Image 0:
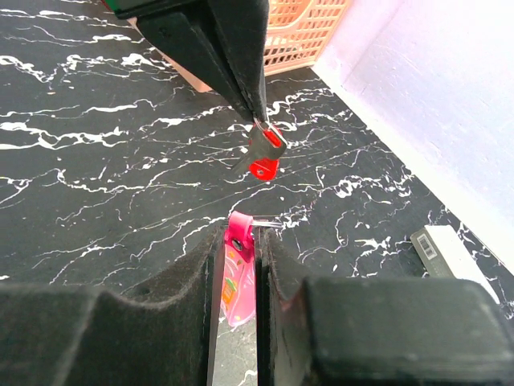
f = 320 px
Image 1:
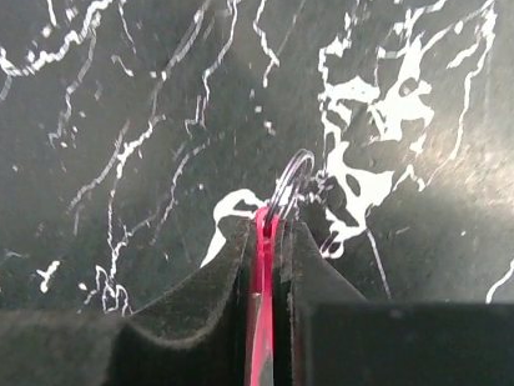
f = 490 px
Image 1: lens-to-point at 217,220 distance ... 21 cm
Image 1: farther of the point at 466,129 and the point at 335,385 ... the point at 466,129
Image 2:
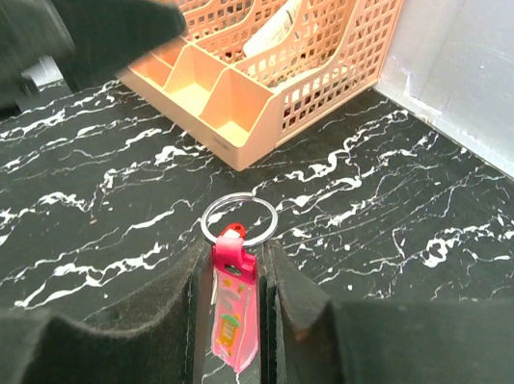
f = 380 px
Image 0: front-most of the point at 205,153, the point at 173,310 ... the point at 173,310
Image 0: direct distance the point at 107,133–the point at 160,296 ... 36 cm
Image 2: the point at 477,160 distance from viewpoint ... 52 cm
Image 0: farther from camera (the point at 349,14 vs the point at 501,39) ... the point at 349,14
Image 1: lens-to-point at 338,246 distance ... 19 cm
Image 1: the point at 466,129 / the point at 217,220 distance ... 10 cm
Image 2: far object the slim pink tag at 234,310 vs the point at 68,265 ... the point at 68,265
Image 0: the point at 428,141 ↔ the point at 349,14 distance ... 28 cm
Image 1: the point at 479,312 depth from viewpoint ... 3 cm
